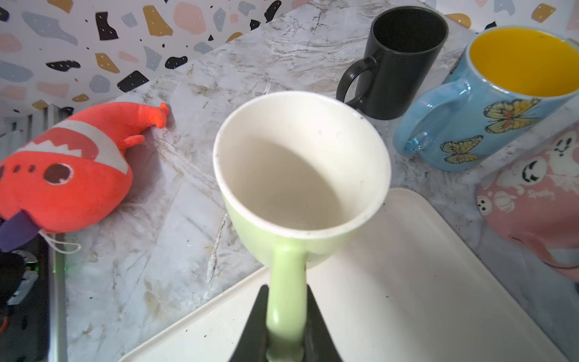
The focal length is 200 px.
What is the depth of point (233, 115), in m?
0.104
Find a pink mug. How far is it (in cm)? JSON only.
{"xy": [515, 215], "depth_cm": 19.0}
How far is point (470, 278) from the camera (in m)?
0.204
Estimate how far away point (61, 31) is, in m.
0.346
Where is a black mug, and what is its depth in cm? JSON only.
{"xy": [409, 30], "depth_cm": 25.7}
